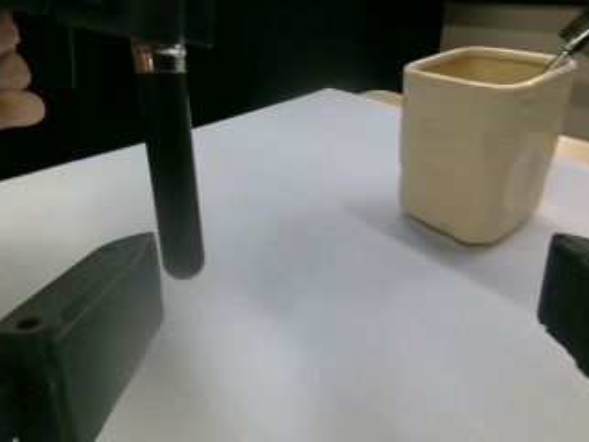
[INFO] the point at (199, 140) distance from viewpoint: 18.5 inches
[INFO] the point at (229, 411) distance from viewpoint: 7.2 inches
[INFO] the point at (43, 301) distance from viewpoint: 2.5 inches
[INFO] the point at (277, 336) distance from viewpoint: 8.6 inches
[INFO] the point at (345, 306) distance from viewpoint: 9.1 inches
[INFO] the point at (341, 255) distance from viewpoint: 10.6 inches
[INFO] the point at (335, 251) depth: 10.8 inches
